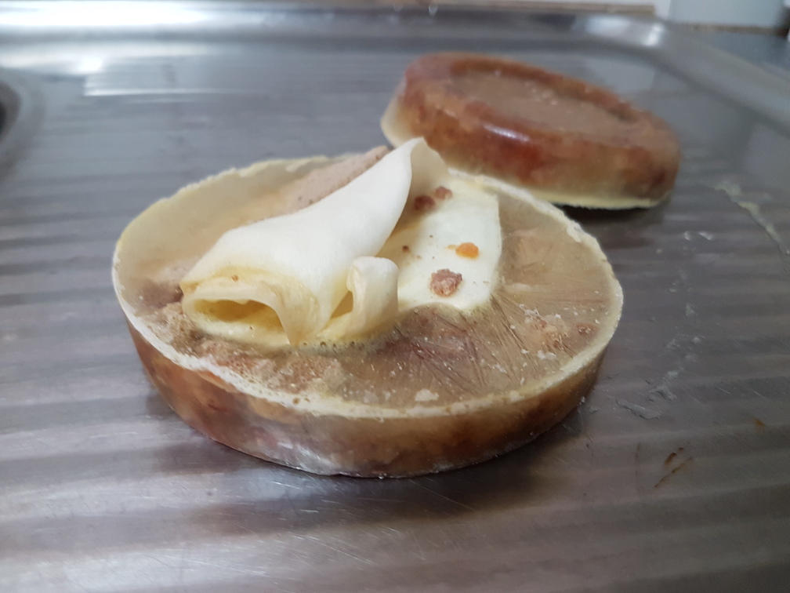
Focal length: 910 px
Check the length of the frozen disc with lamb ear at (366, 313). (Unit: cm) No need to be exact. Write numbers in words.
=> Eleven centimetres.
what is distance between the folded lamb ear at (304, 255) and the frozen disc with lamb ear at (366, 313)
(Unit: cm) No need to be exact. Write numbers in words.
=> Two centimetres.
